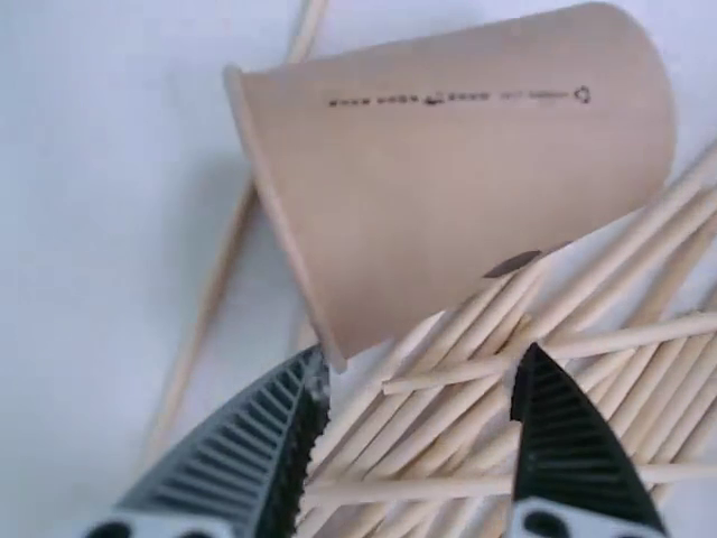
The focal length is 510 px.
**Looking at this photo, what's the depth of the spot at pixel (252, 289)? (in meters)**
approximately 0.152 m

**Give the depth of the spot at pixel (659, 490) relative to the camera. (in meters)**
approximately 0.163 m

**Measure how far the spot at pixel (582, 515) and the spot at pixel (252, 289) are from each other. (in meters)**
approximately 0.103 m

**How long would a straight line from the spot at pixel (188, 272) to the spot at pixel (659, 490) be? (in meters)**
approximately 0.164 m

